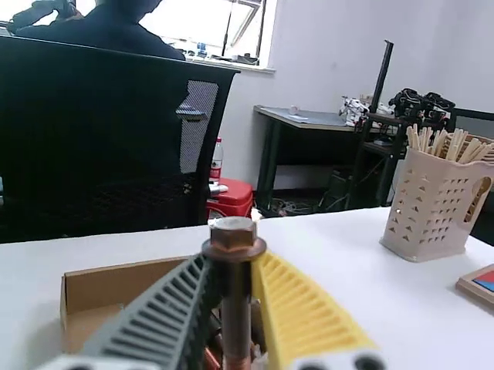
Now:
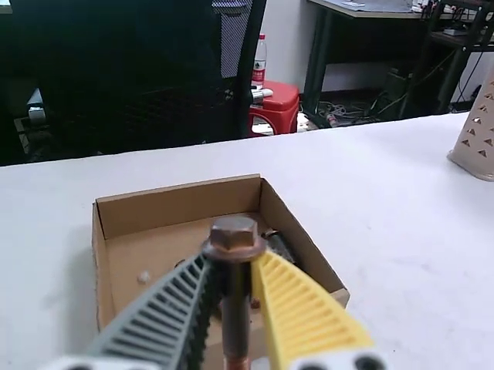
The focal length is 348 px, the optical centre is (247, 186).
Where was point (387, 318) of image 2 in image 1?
out of view
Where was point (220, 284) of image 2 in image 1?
on the gripper
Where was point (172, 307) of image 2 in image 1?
on the gripper
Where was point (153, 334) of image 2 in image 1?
on the gripper
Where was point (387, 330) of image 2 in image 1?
out of view
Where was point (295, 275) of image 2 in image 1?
on the gripper
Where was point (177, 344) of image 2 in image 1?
on the gripper
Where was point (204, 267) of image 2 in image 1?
on the gripper
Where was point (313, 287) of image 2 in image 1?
on the gripper
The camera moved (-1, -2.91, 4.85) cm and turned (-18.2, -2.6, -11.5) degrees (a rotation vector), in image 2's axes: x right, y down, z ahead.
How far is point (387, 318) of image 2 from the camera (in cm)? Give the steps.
In image 1: out of view, so can't triangulate
Estimated depth ~ 33.3 cm
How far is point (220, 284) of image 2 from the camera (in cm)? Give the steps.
In image 1: it moves with the camera, so can't triangulate
Estimated depth ~ 11.9 cm
